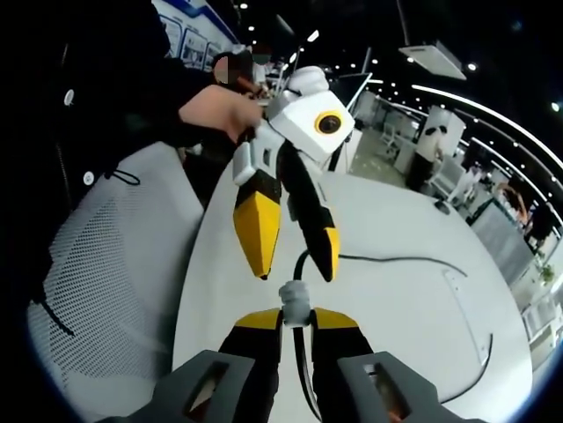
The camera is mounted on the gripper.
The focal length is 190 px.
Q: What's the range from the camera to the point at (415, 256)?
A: 38.6 centimetres
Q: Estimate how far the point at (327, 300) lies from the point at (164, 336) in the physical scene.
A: 24.8 centimetres
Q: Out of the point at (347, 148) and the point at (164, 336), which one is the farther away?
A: The point at (347, 148)
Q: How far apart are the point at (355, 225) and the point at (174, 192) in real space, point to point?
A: 39.6 centimetres
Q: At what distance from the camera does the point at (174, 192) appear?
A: 28.5 centimetres
